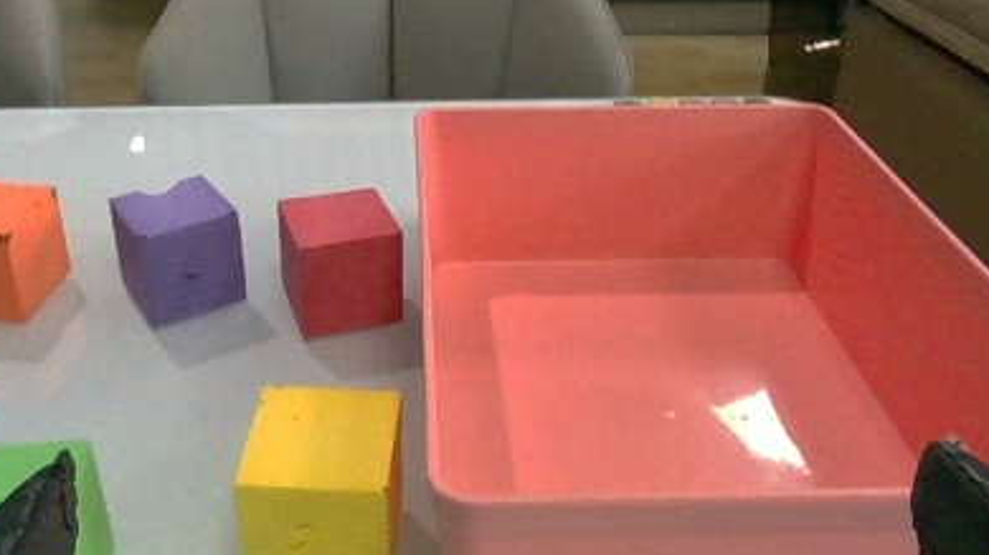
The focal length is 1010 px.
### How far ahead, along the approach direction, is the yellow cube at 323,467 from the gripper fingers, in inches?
8.7 in more.

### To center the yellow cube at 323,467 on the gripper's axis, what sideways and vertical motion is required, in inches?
Move 1.1 in to the left and 7.9 in down.

